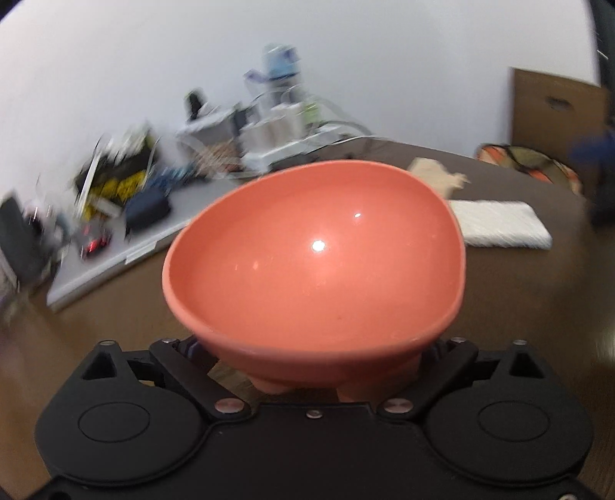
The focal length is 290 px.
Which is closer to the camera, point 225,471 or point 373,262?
point 225,471

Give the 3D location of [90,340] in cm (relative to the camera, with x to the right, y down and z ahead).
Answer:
(-18.9, 6.4, 17.8)

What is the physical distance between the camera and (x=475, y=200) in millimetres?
256

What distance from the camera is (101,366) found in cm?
7.2

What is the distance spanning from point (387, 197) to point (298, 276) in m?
0.069

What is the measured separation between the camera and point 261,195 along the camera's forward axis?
169 mm

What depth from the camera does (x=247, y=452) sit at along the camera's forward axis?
0.046m

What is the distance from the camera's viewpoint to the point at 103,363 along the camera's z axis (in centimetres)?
7.3

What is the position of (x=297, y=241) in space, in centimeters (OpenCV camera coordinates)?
(-0.9, -1.4, 17.2)

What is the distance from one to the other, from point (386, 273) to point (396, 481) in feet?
0.404

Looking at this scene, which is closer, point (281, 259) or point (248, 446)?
point (248, 446)

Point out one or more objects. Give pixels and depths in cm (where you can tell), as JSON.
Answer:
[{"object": "clutter", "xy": [127, 185]}, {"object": "bowl", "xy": [315, 265], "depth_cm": 16.8}]

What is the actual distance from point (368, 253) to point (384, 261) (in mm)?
11

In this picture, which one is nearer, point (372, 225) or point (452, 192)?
point (372, 225)

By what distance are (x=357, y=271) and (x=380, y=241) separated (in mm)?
22

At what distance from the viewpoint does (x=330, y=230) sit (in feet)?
0.563

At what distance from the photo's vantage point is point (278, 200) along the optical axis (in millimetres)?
173

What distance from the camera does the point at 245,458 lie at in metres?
0.044
